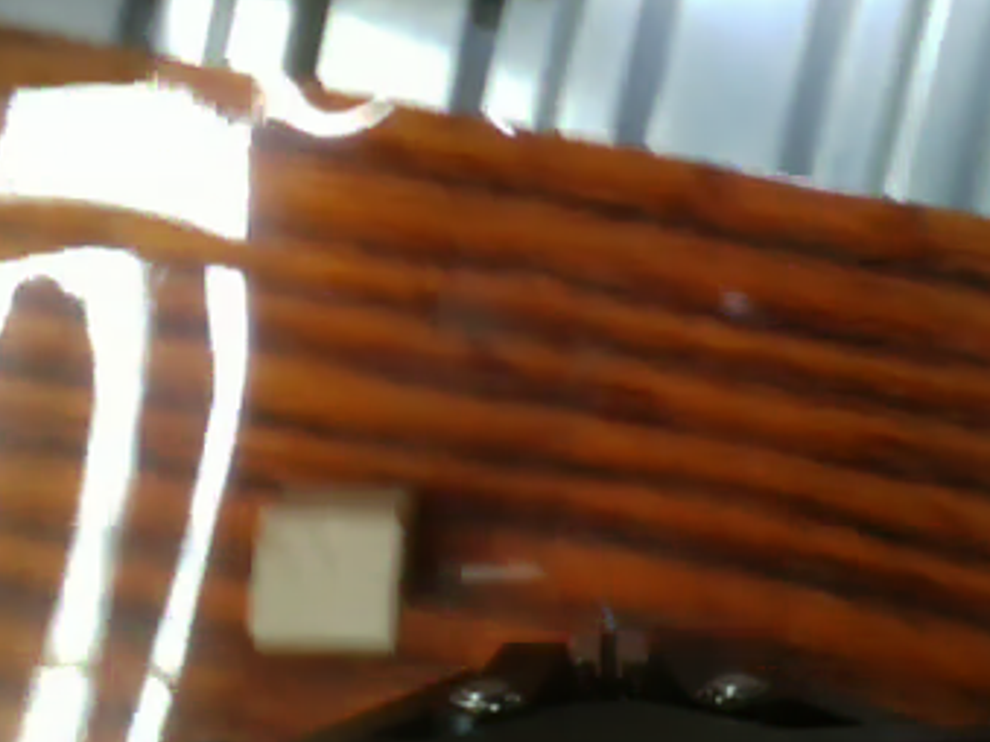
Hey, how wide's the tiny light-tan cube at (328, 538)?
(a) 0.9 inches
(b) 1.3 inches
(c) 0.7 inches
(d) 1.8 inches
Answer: (b)
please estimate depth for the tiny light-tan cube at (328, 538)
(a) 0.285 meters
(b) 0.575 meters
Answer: (a)
